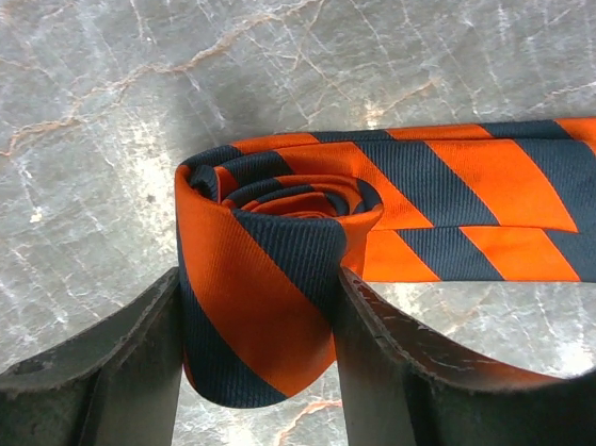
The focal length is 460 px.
**Question:** Give me the depth of pixel (x=563, y=187). Tell me briefly.
**Answer:** 180 mm or so.

**Question:** Which is more close to camera, pixel (x=188, y=422) or pixel (x=3, y=117)? Tell me briefly.
**Answer:** The nearer one is pixel (x=3, y=117).

**Question:** Is pixel (x=276, y=48) in front of pixel (x=336, y=391), as seen from the camera?
**Answer:** yes

**Question:** Pixel (x=276, y=48) from pixel (x=563, y=187), distance? Tell me briefly.
**Answer:** Approximately 120 mm.

**Question:** distance from camera to pixel (x=256, y=149)? Tell me briefly.
**Answer:** Roughly 168 mm.

**Question:** How far does pixel (x=98, y=55) lie from the point of view of this shot? Tell me briefly.
**Answer:** Maybe 160 mm.

